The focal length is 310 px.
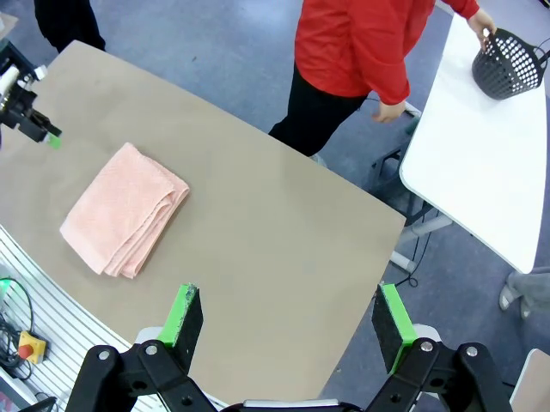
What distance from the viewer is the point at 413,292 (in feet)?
5.307

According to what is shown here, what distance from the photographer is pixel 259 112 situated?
1758 mm

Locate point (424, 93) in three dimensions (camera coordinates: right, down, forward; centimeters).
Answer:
(109.4, -87.3, 200.8)

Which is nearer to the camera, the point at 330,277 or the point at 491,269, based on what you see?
the point at 330,277

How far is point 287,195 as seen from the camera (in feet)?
2.395

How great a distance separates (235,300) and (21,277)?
70.6cm

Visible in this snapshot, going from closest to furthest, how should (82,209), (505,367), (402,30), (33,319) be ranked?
(402,30) → (82,209) → (33,319) → (505,367)

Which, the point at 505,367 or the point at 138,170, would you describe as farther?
the point at 505,367

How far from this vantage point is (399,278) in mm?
1627

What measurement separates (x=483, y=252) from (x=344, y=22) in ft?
5.936

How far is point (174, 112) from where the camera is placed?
2.472ft

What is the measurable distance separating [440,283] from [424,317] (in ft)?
0.737

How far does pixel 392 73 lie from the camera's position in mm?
616

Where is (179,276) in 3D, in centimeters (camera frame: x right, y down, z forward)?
(-21.4, 14.4, 65.3)

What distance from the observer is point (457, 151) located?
84.1 cm

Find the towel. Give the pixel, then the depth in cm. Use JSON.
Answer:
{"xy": [125, 210], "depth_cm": 61.8}

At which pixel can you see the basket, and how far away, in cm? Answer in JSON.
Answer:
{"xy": [507, 64], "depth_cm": 73.1}

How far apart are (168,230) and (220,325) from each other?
24.3 centimetres

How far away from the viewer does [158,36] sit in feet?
6.068
